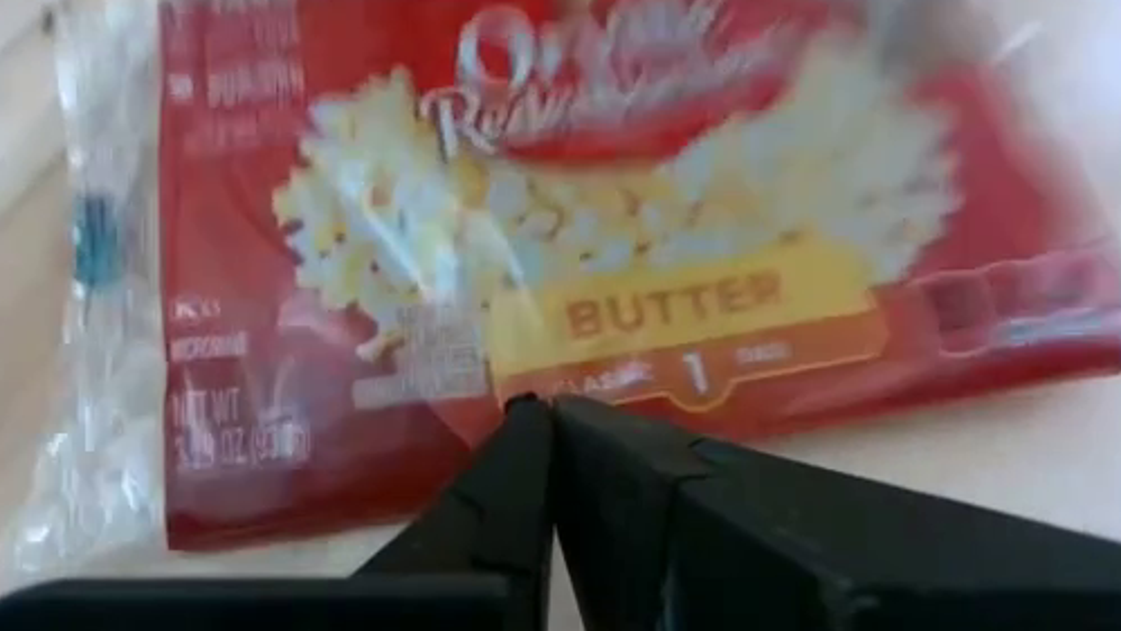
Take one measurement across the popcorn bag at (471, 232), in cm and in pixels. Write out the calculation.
Physical size ≈ 19.6 cm
Endpoints: (78, 277), (1053, 167)
Size in the image = √((1053 - 78)² + (277 - 167)²) = 981 px
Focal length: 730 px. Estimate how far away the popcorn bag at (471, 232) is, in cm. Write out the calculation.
Distance from the camera = focal length · physical size / size in the image = 730 · 19.6 / 981 = 14.6 cm
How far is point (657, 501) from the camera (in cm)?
6.6
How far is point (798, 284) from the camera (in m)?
0.136
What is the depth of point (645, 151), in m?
0.144
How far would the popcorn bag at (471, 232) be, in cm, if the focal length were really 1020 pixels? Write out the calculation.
Distance from the camera = focal length · physical size / size in the image = 1020 · 19.6 / 981 = 20.4 cm
